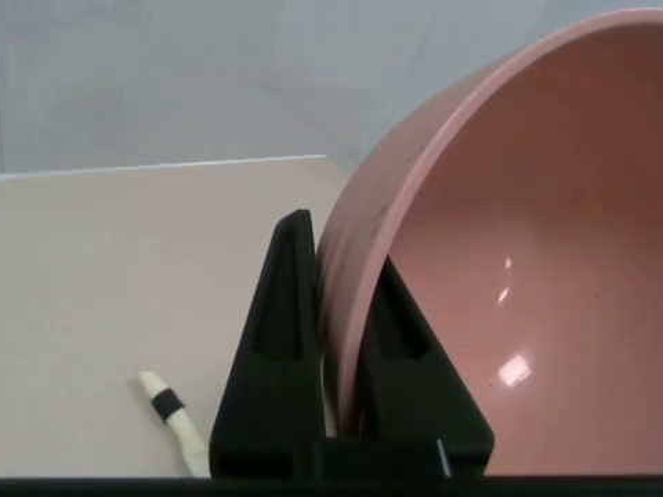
What's the camera depth reading for the spot at pixel x=136, y=349? (Unit: cm) Return JSON.
Answer:
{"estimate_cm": 46.3}
Seen from the camera, which is farther off, the spot at pixel x=543, y=216 or the spot at pixel x=217, y=214? Return JSON.
Answer:
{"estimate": "spot at pixel x=217, y=214"}
From the camera, how far is the spot at pixel x=159, y=137? (Unit: cm) Return JSON.
Answer:
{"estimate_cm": 72.1}
Is the spot at pixel x=630, y=213 nearer to the camera than the spot at pixel x=37, y=253, or the other way round? Return JSON.
Answer:
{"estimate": "spot at pixel x=630, y=213"}
Has the spot at pixel x=446, y=62 got more than 50cm of space between it and the camera? Return JSON.
Answer:
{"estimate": true}
How far does the spot at pixel x=37, y=253 sit from the spot at pixel x=543, y=216? (Unit: cm) Return JSON.
Answer:
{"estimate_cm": 56.2}
